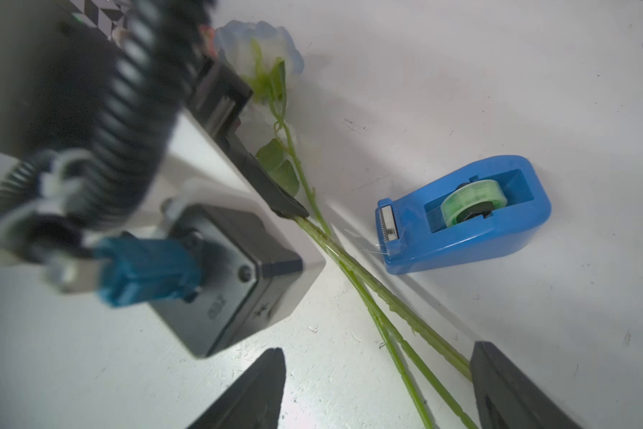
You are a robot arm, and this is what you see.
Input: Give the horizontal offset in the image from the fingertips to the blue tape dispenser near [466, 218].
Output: Right by 0.076 m.
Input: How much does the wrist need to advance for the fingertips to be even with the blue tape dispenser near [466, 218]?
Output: 0.090 m.
